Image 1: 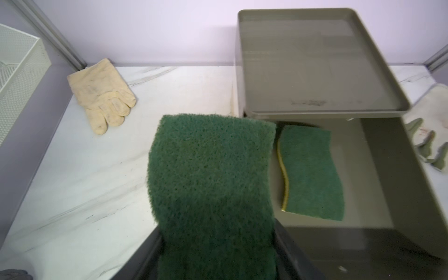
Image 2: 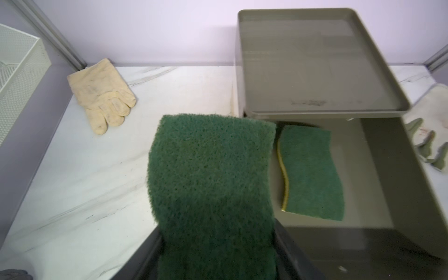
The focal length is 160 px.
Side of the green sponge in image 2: right.
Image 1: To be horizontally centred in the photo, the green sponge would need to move left.
